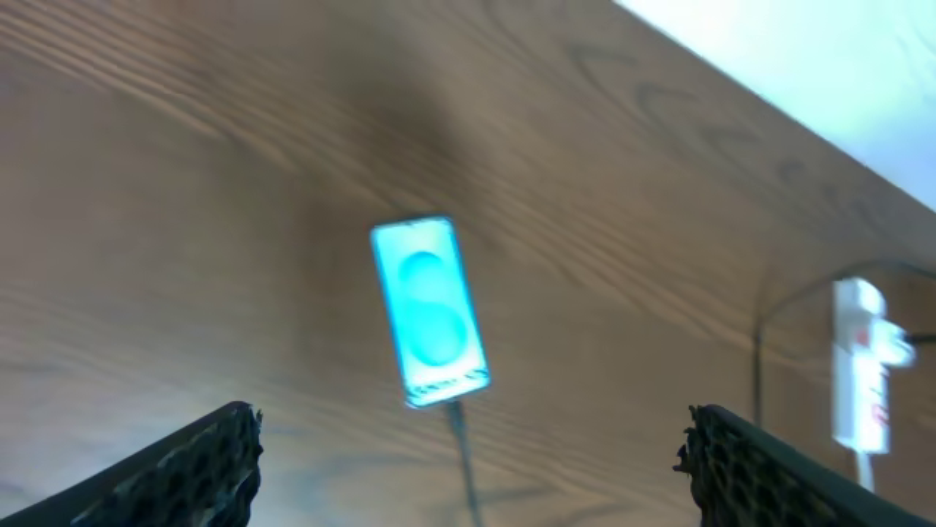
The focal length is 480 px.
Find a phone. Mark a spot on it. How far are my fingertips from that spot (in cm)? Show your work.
Where the fingertips would meet: at (467, 432), depth ≈ 9.5 cm
Phone: at (427, 297), depth ≈ 38.5 cm
Ahead = object depth - fingertip depth = 38.5 - 9.5 = 29.0 cm
Right of the fingertips ≈ -3.5 cm
Down from the fingertips ≈ -0.7 cm
Distance = √(ahead² + right² + down²) = √(29.0² + (-3.5)² + (-0.7)²) = 29.2 cm
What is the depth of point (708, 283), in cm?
52.5
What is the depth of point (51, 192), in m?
0.306
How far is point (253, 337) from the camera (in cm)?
33.6
